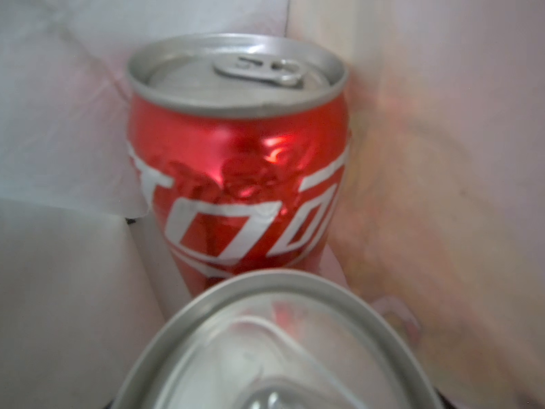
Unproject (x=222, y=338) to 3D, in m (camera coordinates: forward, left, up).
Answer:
(0.068, 0.014, -0.037)

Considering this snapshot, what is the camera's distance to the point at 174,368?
6.4cm

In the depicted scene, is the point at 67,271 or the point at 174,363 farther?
the point at 67,271

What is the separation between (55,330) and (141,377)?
0.115m

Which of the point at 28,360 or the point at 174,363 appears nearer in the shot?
the point at 174,363

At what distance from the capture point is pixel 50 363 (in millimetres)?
129

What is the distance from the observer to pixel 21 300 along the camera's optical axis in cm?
13.7

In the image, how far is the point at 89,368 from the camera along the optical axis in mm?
130

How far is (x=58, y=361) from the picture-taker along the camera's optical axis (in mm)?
130

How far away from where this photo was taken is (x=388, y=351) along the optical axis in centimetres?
6.5

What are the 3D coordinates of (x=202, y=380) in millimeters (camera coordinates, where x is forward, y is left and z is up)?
(61, 18, -43)

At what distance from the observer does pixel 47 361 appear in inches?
5.10

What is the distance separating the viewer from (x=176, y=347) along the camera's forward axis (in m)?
0.068

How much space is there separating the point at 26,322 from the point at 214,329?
139mm

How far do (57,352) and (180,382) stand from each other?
0.392 ft
